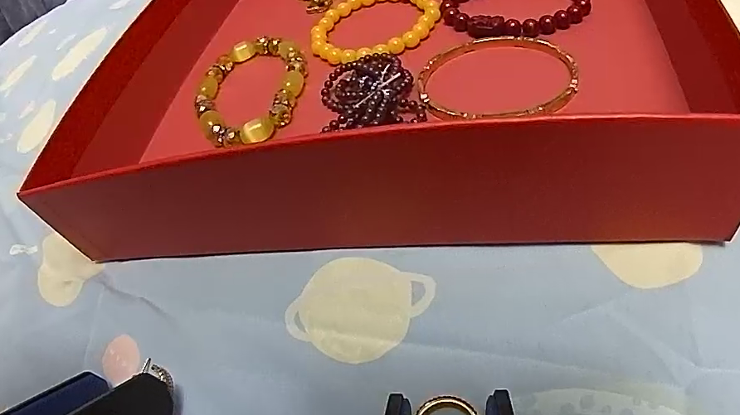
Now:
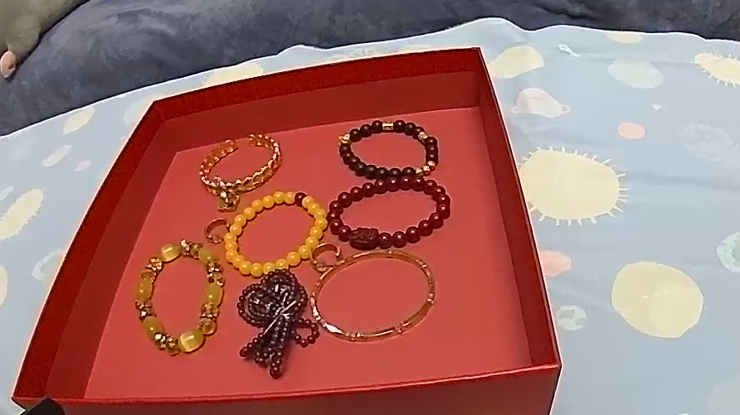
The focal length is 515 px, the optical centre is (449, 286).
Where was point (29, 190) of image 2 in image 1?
[92, 32]
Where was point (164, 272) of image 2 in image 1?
[235, 72]
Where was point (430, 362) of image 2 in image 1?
hidden
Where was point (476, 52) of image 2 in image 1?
out of view
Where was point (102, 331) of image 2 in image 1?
[151, 138]
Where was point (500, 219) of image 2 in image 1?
[651, 22]
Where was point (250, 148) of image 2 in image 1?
out of view
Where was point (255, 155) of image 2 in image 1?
out of view
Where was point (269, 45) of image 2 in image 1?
out of view
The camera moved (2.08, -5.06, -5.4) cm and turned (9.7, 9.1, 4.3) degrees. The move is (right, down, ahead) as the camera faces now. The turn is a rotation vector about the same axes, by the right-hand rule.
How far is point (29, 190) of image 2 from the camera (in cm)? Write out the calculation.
Match in image 1: (92, 32)
Lens distortion: too large to triangulate
Depth ≈ 35.2 cm
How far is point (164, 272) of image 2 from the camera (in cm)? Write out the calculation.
Match in image 1: (235, 72)
Lens distortion: too large to triangulate
Depth ≈ 27.0 cm
